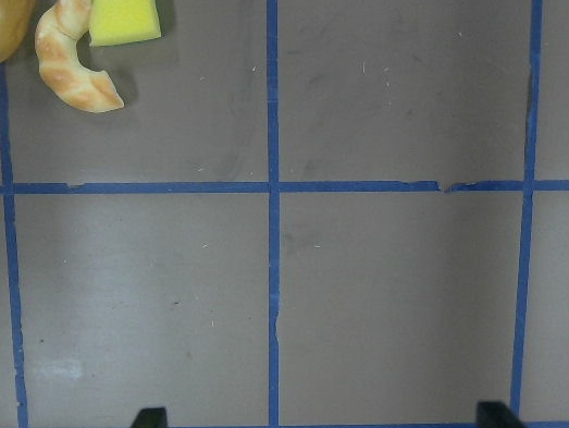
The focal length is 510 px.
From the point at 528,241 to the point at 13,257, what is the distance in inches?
19.06

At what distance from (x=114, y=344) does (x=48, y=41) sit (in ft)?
0.91

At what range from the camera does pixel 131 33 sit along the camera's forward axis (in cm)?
42.9

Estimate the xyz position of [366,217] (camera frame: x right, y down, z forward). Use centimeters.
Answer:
(7.6, 0.3, 47.3)

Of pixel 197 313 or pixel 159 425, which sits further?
pixel 197 313

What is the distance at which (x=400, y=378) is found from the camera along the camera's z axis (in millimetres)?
488

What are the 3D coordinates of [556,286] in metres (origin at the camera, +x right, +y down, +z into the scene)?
(0.261, 0.070, 0.484)

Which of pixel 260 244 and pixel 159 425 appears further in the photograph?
pixel 260 244

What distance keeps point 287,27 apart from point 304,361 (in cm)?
30.9

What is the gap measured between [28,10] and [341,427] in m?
0.47

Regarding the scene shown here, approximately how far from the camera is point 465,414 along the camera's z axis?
49.3 cm

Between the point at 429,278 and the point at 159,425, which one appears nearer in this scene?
the point at 159,425

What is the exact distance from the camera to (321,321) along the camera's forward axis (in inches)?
18.94

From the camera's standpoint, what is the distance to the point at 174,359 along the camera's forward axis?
481 mm

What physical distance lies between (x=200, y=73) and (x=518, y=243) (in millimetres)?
335

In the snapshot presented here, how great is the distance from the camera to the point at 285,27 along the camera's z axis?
0.46 meters

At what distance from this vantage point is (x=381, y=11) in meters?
0.46

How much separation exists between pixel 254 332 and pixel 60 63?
0.29 metres

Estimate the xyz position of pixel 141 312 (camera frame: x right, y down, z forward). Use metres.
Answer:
(-0.135, 0.093, 0.476)

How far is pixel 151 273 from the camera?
47.2cm

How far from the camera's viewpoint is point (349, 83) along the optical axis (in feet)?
1.51
